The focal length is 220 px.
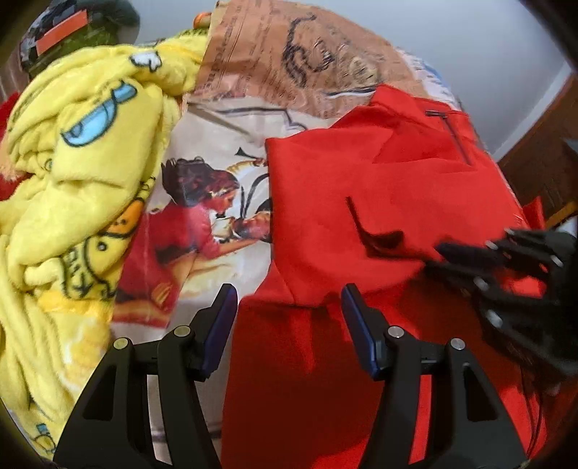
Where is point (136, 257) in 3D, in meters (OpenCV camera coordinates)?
(-0.113, 0.018, 0.134)

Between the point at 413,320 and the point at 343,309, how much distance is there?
0.230 ft

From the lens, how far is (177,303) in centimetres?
14.9

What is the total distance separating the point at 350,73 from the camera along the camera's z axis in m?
0.307

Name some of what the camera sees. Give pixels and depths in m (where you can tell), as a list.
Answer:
- printed cover (307, 61): 0.267 m
- crumpled yellow cartoon blanket (72, 188)
- large red jacket (379, 202): 0.199 m
- brown wooden door (542, 152)

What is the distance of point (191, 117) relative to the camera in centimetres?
22.0

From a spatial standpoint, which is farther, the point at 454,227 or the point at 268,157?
the point at 268,157

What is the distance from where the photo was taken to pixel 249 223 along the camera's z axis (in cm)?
20.1

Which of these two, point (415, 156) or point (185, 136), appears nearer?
point (185, 136)

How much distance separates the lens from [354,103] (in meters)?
0.300

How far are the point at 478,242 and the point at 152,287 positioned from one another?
0.930ft

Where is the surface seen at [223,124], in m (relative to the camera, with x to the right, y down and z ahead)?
(-0.081, -0.133, 0.240)

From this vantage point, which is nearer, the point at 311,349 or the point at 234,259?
the point at 311,349

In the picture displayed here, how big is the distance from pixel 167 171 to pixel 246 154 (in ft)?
0.335

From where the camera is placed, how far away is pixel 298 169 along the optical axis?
22.4cm

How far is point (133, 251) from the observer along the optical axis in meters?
0.132

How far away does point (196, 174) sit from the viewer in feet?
0.683

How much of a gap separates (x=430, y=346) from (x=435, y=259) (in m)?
0.104
